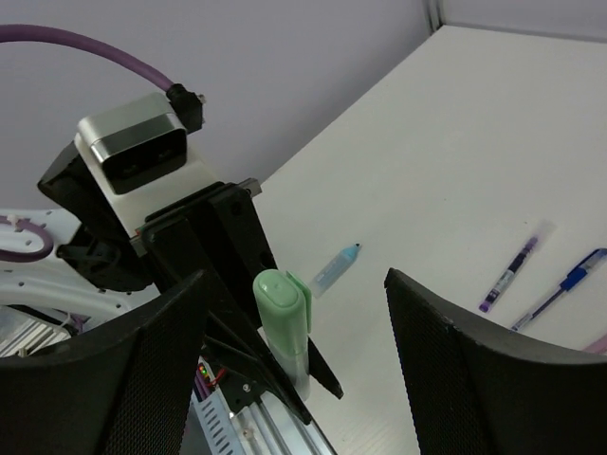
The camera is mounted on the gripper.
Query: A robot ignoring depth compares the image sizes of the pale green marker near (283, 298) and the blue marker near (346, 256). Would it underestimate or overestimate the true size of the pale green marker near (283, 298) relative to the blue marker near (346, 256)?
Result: overestimate
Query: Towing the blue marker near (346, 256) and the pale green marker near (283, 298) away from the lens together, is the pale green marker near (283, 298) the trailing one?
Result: yes
